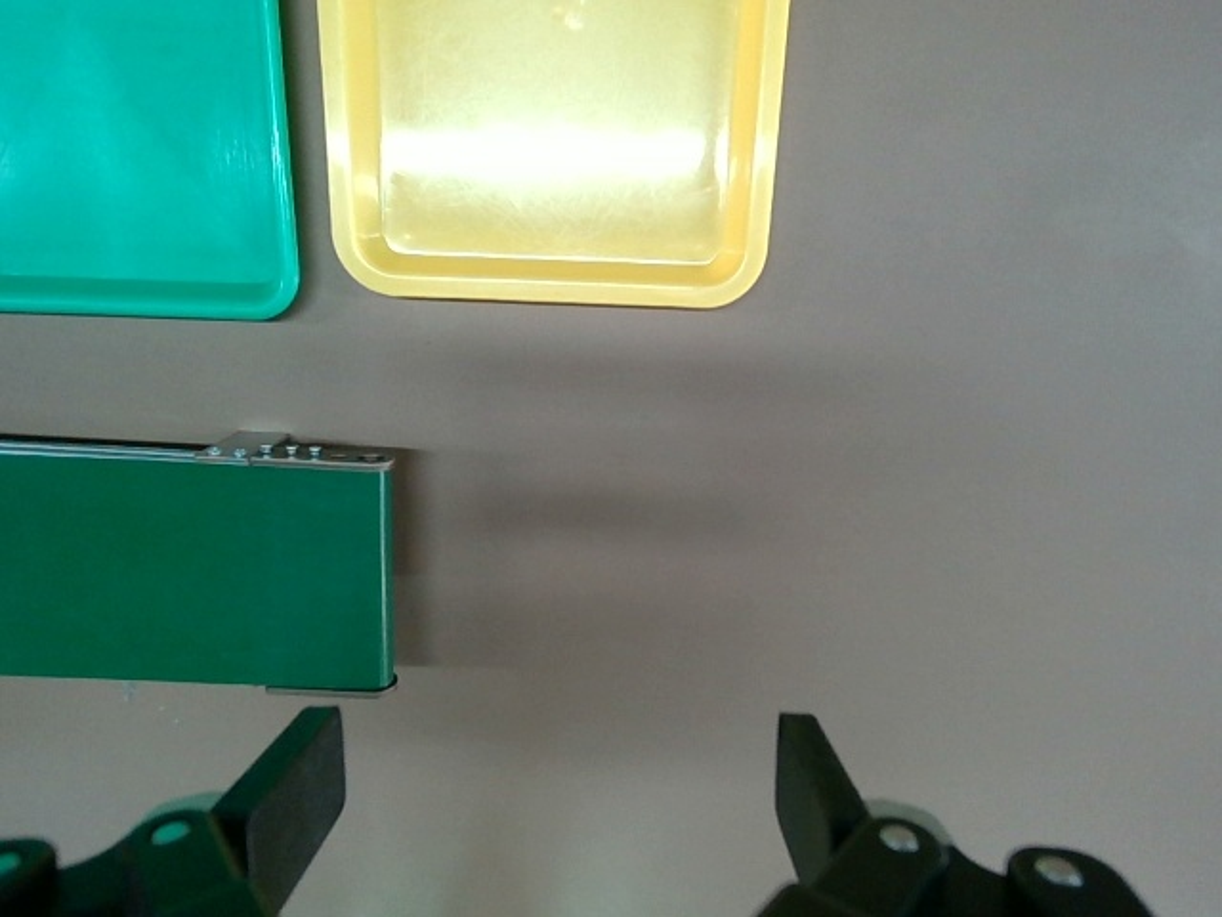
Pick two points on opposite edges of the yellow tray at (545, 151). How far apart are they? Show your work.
Actual size ~ 26.4 cm
Edge pixels: (329, 153), (774, 153)
Size in pixels = 774 - 329 = 445 px
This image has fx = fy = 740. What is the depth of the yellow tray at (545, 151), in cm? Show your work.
Depth = focal length * actual size / size in pixels = 740 * 26.4 / 445 = 43.9 cm
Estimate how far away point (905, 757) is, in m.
0.592
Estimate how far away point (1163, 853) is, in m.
0.627
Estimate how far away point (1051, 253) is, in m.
0.487
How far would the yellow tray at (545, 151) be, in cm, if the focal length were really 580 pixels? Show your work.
Depth = focal length * actual size / size in pixels = 580 * 26.4 / 445 = 34.4 cm
